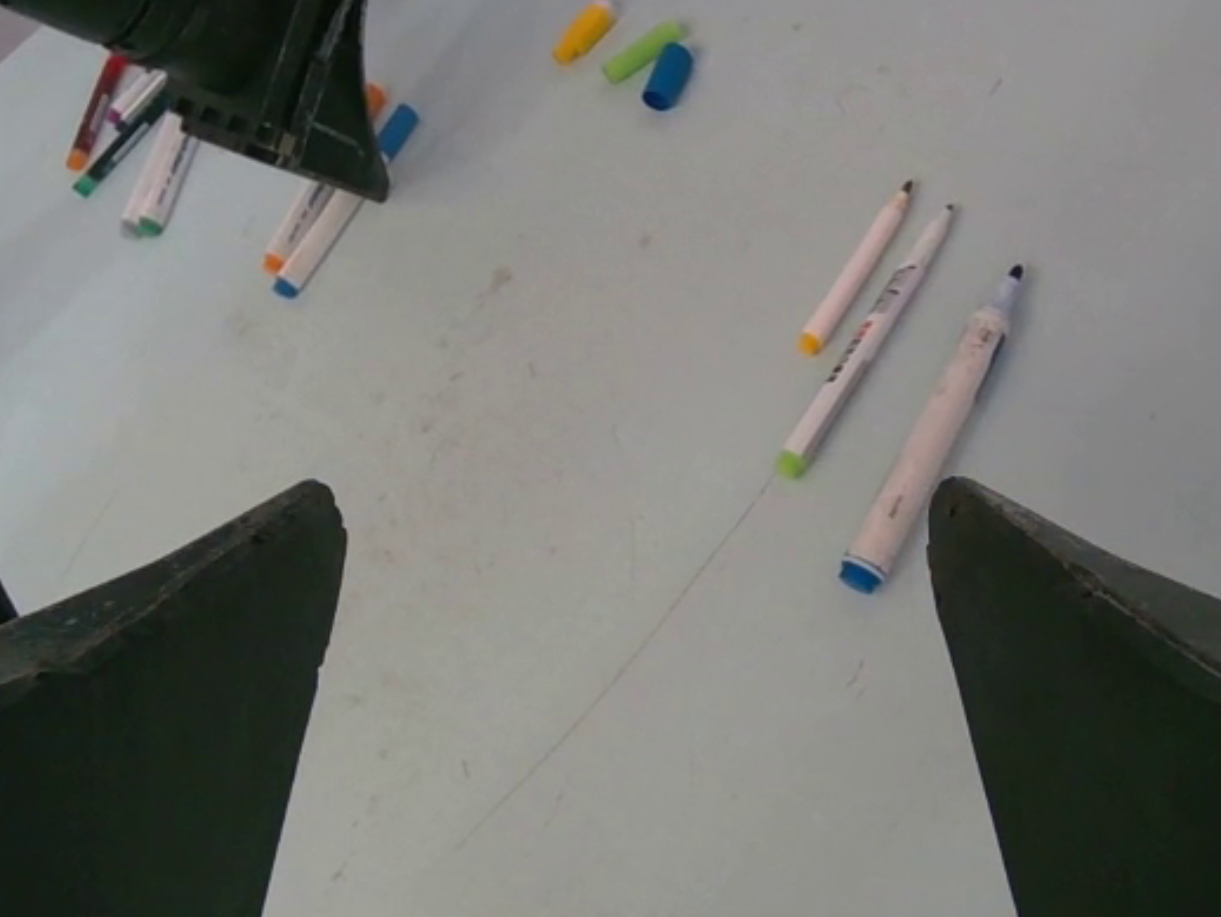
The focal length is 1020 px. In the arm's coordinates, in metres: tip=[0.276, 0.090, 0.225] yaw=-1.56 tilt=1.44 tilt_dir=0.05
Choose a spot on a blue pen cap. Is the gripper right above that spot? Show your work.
Blue pen cap: pixel (672, 64)
Where the gripper would land: (847, 767)
Gap right in the picture ≈ -0.045 m
Gap up in the picture ≈ 0.326 m
Picture right, in the arm's axes = (cos(yaw), sin(yaw)) = (cos(-1.56), sin(-1.56)) = (0.011, -1.000)
Picture up, in the arm's axes = (-sin(yaw), cos(yaw)) = (1.000, 0.011)
Move = gap right · picture right + gap up · picture up = -0.045 · (0.011, -1.000) + 0.326 · (1.000, 0.011) = (0.326, 0.049) m
New position = tip + move = (0.276, 0.090) + (0.326, 0.049) = (0.602, 0.139) m
Distance to move = √(0.326² + 0.049²) = 0.330 m
Lined up (within 0.02 m)? 0.330 ≥ 0.02, so no
